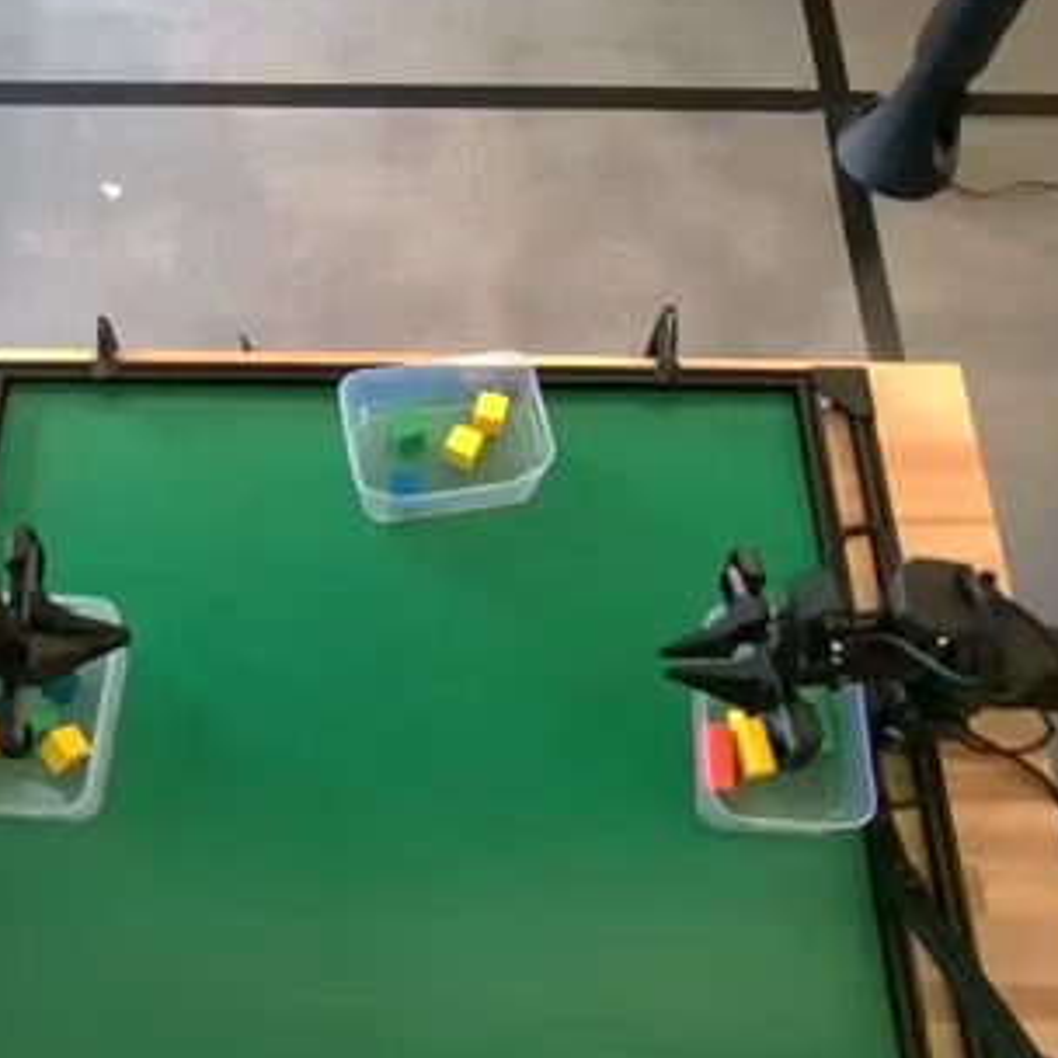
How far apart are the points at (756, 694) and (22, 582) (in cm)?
58.2
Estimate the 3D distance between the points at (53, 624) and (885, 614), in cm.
63.1
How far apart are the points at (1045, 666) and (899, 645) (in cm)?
12.7
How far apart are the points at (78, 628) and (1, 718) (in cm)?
9.3
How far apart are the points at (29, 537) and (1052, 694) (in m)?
0.84
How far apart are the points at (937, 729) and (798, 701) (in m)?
0.20
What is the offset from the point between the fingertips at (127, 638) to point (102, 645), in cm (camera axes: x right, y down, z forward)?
-1.6, 0.4, -1.3
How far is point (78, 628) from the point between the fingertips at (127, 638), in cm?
3.9
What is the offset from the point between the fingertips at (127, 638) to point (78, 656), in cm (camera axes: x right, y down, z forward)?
-3.7, 1.3, -0.8
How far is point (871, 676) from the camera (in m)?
0.86
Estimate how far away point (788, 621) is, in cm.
85.8
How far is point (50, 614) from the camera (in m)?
0.86
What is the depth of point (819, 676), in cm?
85.4
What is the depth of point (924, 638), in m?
0.80
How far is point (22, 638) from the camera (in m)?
0.87
